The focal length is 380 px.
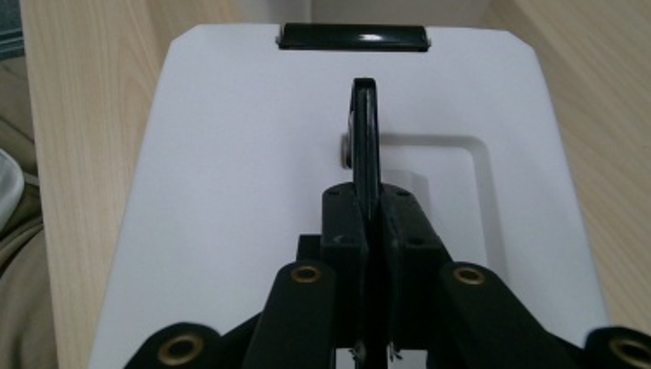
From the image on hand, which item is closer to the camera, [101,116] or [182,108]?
[182,108]

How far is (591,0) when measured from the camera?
328mm

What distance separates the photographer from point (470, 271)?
0.070m

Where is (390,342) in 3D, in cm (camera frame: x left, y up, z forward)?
(-1.4, -3.3, 7.9)

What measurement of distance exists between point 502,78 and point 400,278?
0.437ft

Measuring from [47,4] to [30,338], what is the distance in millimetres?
269

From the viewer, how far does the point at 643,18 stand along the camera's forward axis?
319mm

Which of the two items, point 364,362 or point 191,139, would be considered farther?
point 191,139

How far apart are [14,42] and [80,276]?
1.240 meters

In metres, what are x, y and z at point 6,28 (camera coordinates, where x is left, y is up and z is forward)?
(0.938, 0.458, 1.102)

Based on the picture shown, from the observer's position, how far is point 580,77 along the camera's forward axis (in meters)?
0.290

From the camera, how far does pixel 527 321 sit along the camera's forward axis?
57mm

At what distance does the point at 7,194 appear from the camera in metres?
0.325

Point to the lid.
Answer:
[239, 193]

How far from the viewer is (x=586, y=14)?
0.320 m

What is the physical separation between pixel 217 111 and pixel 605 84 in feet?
0.968

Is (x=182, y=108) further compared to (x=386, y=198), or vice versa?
(x=182, y=108)

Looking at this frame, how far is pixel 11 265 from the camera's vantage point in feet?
1.000
